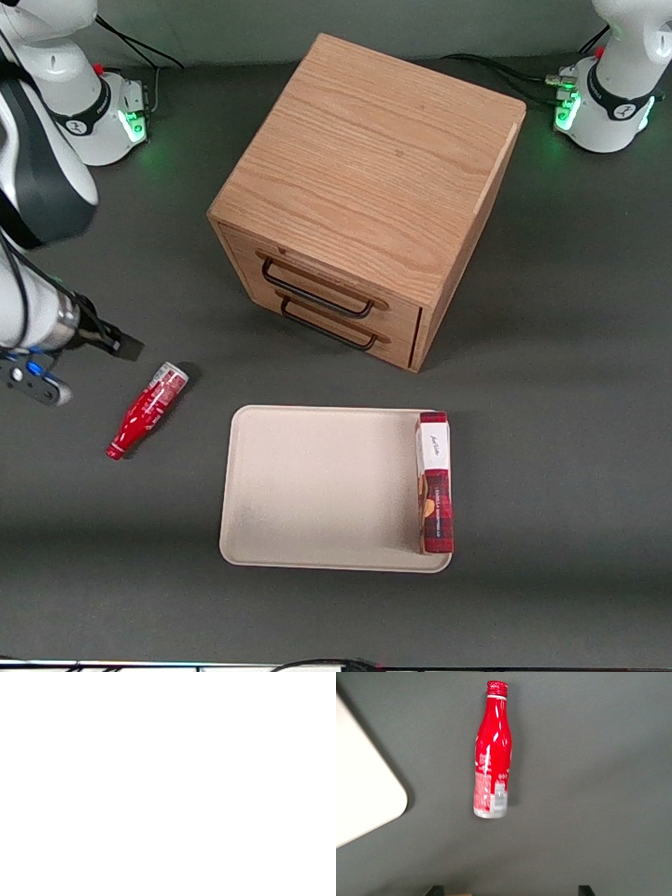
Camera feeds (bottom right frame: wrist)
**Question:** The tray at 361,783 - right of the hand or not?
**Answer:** no

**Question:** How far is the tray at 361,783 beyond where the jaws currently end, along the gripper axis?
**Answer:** 19.7 centimetres

